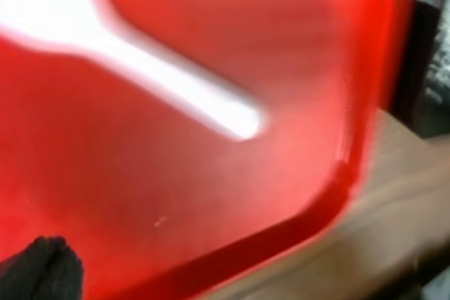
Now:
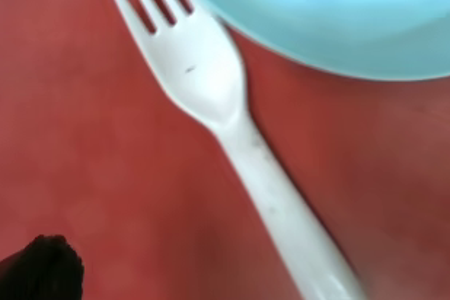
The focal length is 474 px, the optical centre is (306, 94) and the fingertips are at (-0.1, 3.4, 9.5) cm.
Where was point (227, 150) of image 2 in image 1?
[112, 58]
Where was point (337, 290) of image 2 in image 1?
[241, 109]
